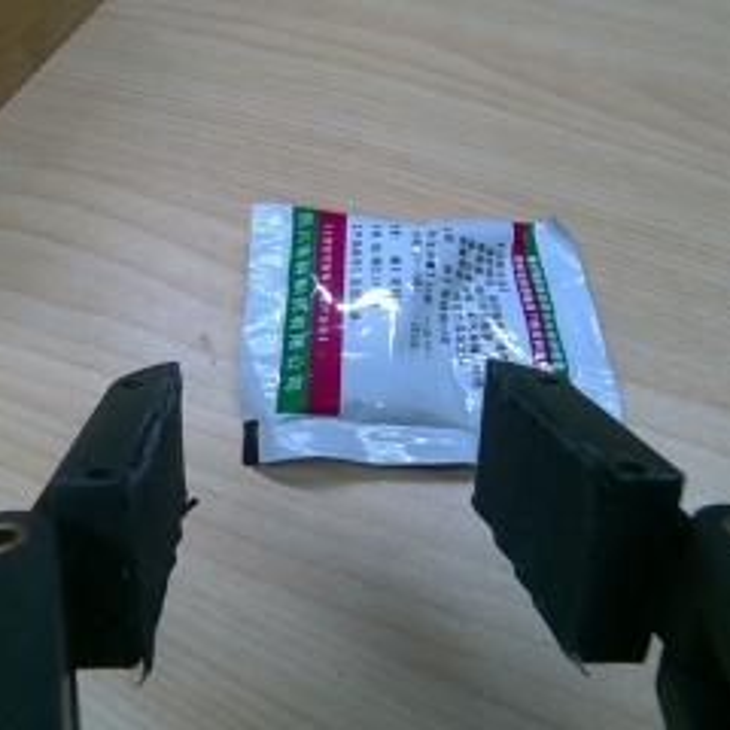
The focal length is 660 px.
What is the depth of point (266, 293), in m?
0.157
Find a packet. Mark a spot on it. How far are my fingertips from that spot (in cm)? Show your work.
Where the fingertips would meet: at (328, 403), depth ≈ 11.2 cm
Packet: at (390, 299), depth ≈ 15.0 cm
Ahead = object depth − fingertip depth = 15.0 − 11.2 = 3.8 cm
Right of the fingertips ≈ 1.7 cm
Down from the fingertips ≈ -2.1 cm
Straight-line distance = √(ahead² + right² + down²) = √(3.8² + 1.7² + (-2.1)²) = 4.7 cm
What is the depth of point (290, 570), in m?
0.133
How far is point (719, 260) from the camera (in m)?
0.165
